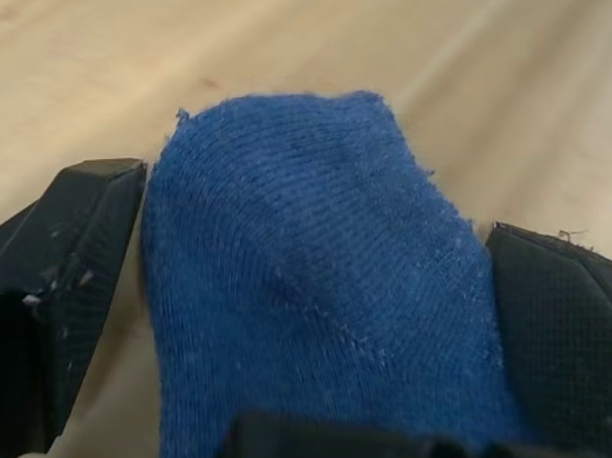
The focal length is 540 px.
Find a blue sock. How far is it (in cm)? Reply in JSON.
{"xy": [320, 287], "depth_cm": 9.2}
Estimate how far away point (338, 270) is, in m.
0.093
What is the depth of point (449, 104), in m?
0.139
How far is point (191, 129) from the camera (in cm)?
10.2
